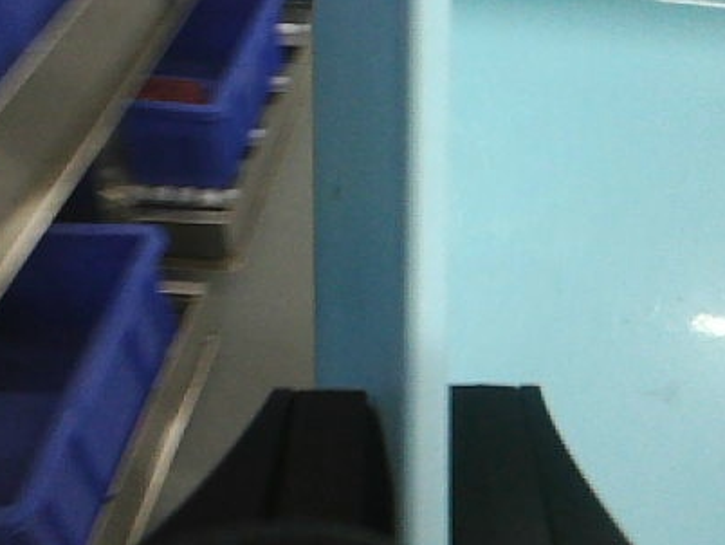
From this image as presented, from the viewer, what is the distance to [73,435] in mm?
855

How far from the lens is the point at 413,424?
95 millimetres

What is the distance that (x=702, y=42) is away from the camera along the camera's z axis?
0.759 ft

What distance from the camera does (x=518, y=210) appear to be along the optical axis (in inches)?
9.03

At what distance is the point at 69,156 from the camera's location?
0.641m

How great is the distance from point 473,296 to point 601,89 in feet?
0.213

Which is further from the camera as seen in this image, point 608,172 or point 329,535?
point 608,172

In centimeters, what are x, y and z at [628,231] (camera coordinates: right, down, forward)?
(6.8, -1.0, 22.4)

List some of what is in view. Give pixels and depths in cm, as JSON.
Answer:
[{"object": "pale blue bin", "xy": [698, 246], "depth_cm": 21.9}]

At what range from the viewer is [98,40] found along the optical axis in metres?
0.654

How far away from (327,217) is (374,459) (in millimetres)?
100

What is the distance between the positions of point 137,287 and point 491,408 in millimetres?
863

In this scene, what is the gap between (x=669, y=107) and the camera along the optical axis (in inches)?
8.91

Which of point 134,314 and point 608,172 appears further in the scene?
point 134,314

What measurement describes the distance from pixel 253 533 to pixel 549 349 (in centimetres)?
14.6

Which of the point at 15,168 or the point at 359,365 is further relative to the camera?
the point at 15,168

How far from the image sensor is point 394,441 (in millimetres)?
103

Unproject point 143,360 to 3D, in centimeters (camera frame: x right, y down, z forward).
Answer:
(-23.7, 9.3, 98.2)
